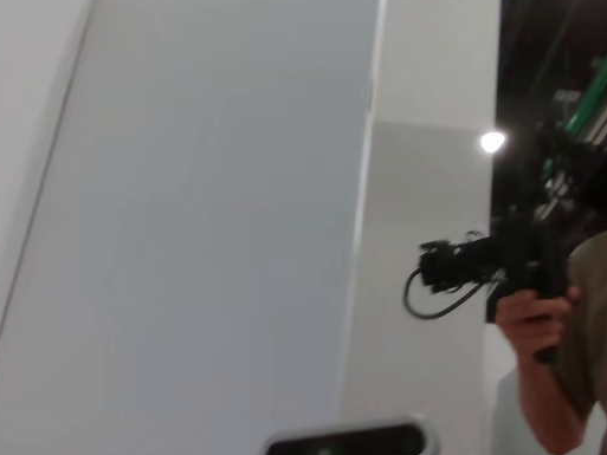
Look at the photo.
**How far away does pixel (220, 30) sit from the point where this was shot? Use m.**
1.007

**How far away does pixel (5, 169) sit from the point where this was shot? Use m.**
0.845

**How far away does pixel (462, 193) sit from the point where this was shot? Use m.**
1.848

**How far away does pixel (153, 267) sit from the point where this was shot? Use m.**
0.879

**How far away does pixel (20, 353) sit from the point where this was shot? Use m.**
0.844

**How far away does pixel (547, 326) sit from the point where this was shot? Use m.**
0.787

